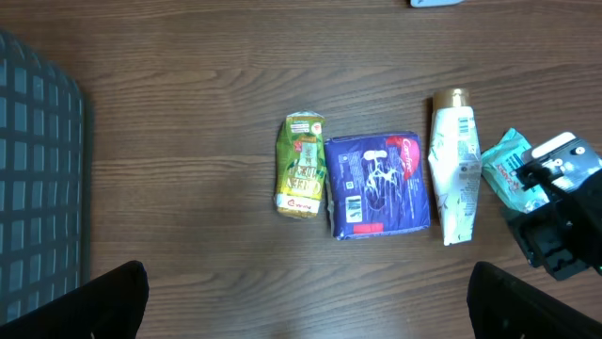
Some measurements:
Q: So how long's the white tube? Use inches. Just the number.
A: 8.3
Q: From this photo, how wide is the white tube? Use inches. Just the number.
A: 2.6
Q: Would the purple pack go between two walls 2in apart?
A: no
Q: Looking at this photo, what's the depth of the white tube? Use inches. Just the number.
A: 16.3
Q: Which is the far one, the grey gridded basket or the pale green printed packet at 502,160?
A: pale green printed packet
